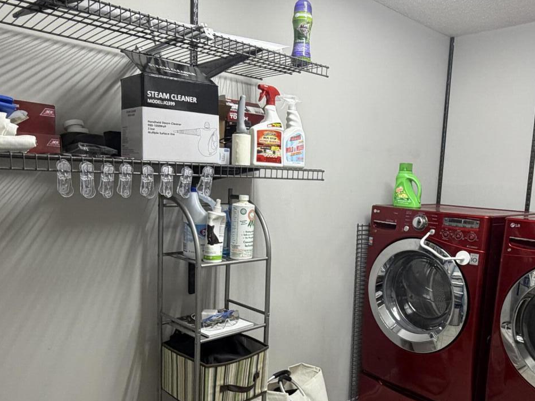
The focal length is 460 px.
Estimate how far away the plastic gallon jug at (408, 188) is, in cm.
259.1
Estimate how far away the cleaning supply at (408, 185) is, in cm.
259.1
